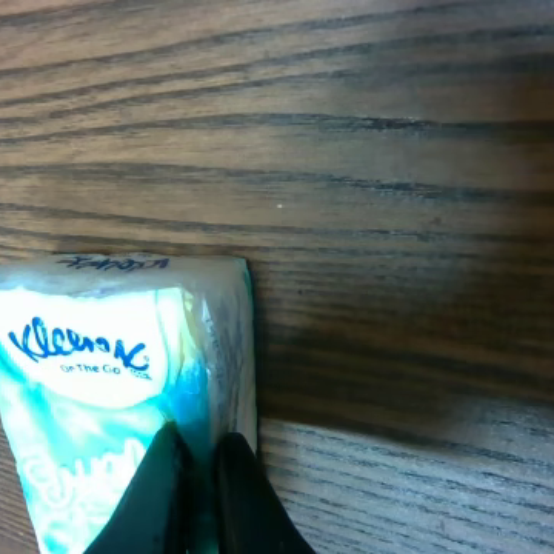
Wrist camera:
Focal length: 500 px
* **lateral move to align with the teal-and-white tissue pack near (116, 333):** 17 millimeters left
